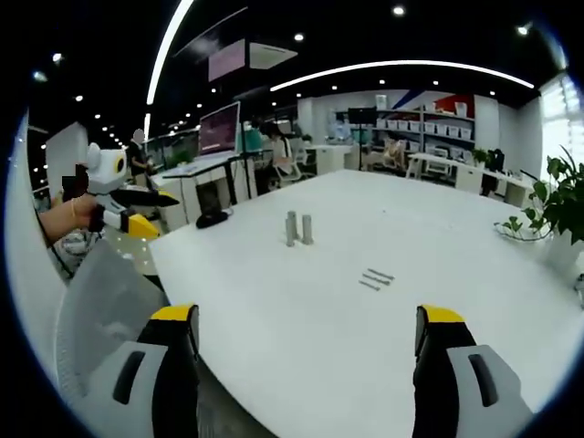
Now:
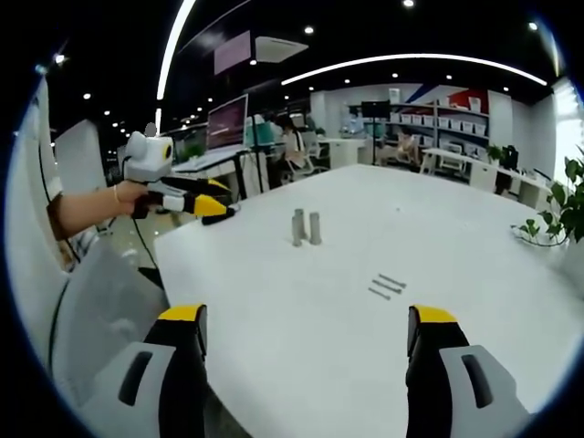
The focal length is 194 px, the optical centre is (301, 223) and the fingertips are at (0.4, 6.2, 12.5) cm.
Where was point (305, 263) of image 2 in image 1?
[297, 261]
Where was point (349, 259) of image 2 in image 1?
[340, 257]
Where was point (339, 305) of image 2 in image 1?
[333, 297]
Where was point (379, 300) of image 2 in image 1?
[369, 292]
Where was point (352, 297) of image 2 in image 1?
[344, 292]
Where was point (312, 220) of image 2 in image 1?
[304, 222]
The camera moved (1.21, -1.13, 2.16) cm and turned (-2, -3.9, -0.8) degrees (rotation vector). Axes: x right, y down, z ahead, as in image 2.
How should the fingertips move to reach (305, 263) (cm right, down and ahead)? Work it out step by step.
Same point in image 1: (297, 261)
Lens distortion: small
Without the rotation = (297, 261) rotated by (2, 3.9, 0.8) degrees = (310, 254)
Parallax in y = 254 - 263 = -9 px, too small to triangulate
Estimated depth ≈ 34.8 cm
Right of the camera ≈ 0.6 cm
Down from the camera ≈ 7.3 cm
From the fingertips = (right, down, depth) - fingertips = (0.6, 7.3, 34.8) - (0.4, 6.2, 12.5) = (0.2, 1.1, 22.3) cm
If I closed now, would that point be between the fingertips? no
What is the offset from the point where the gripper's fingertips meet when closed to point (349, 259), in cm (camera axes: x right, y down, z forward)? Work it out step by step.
Same point in image 1: (340, 257)
Lens distortion: small
Without the rotation = (340, 257) rotated by (2, 3.9, 0.8) degrees = (353, 251)
Parallax in y = 251 - 259 = -8 px, too small to triangulate
Estimated depth ≈ 34.6 cm
Right of the camera ≈ 8.9 cm
Down from the camera ≈ 6.7 cm
From the fingertips = (right, down, depth) - fingertips = (8.9, 6.7, 34.6) - (0.4, 6.2, 12.5) = (8.5, 0.5, 22.1) cm
If I closed now, would that point be between the fingertips? no
